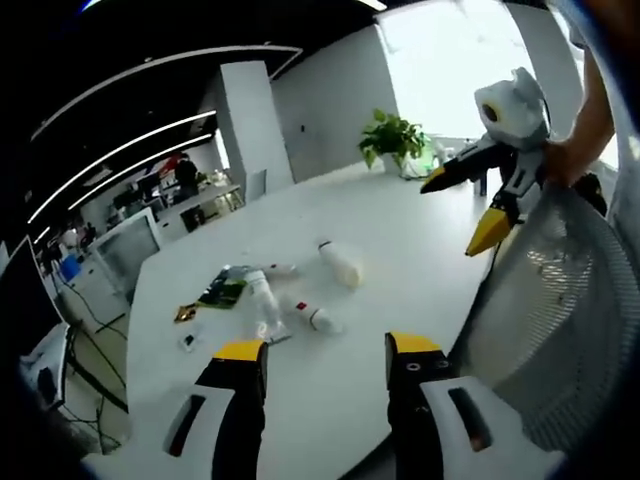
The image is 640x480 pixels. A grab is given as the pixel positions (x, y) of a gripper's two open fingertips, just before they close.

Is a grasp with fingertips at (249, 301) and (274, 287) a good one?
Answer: Yes

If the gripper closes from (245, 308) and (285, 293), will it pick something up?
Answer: Yes

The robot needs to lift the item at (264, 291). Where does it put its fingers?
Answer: [[248, 308], [280, 292]]

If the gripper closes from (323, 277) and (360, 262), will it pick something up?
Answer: Yes

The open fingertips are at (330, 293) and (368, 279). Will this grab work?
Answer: No

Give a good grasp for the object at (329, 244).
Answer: [[320, 273], [355, 257]]

